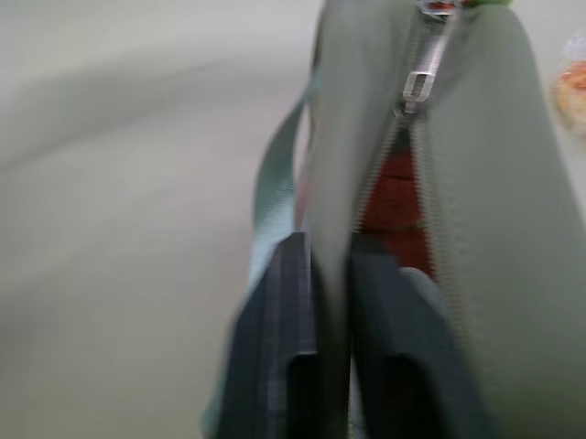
Q1. i need the depth for the point at (433, 98)
A1. Its depth is about 9.3 centimeters.

Q2. How far away from the viewer does the point at (345, 192) sit?
A2. The camera is 8.2 centimeters from the point at (345, 192).

Q3. Report the point-to-point distance between the point at (460, 233) and the point at (433, 98).
A3. My estimate is 3.7 centimeters.

